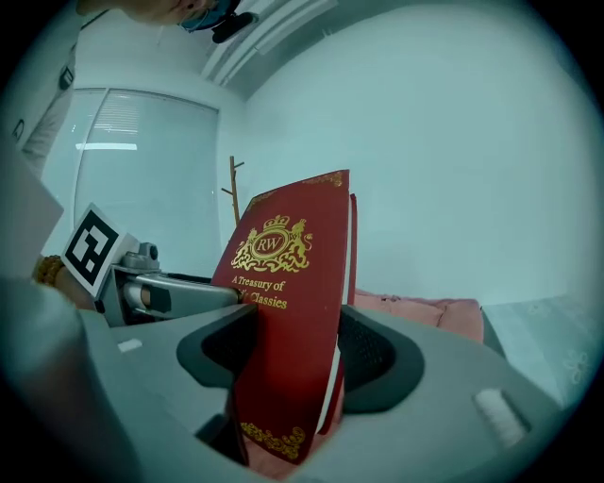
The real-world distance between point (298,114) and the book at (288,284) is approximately 49.8 inches.
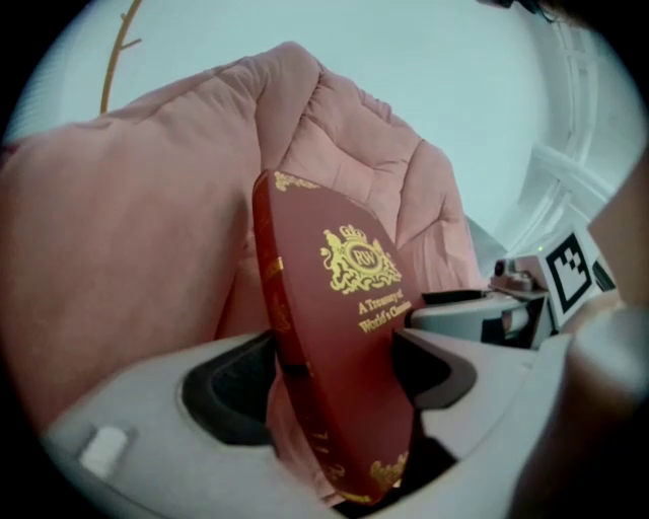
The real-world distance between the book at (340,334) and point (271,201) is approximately 4.3 inches.
